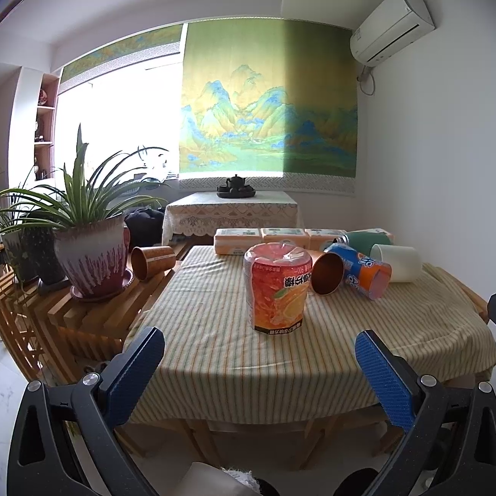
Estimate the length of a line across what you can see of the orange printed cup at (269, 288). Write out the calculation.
True span ≈ 7.5 cm
Opposite edges: (246, 290), (309, 286)
Span in the image = √((309 − 246)² + (290 − 286)²) = 63 px
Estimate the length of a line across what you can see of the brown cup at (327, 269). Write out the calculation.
True span ≈ 7.1 cm
Opposite edges: (323, 295), (331, 253)
Span in the image = √((331 − 323)² + (295 − 253)²) = 43 px
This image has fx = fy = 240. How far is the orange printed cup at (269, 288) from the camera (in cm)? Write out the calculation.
Depth = focal length × true span / span in the image = 240 × 7.5 / 63 = 28.6 cm
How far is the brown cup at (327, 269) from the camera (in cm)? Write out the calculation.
Depth = focal length × true span / span in the image = 240 × 7.1 / 43 = 39.6 cm
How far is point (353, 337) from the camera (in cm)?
27.8
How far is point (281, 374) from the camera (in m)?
0.226
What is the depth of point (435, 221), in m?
0.974
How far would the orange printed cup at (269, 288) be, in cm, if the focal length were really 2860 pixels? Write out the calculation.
Depth = focal length × true span / span in the image = 2860 × 7.5 / 63 = 340.5 cm
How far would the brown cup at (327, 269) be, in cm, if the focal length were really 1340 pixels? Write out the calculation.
Depth = focal length × true span / span in the image = 1340 × 7.1 / 43 = 221.3 cm
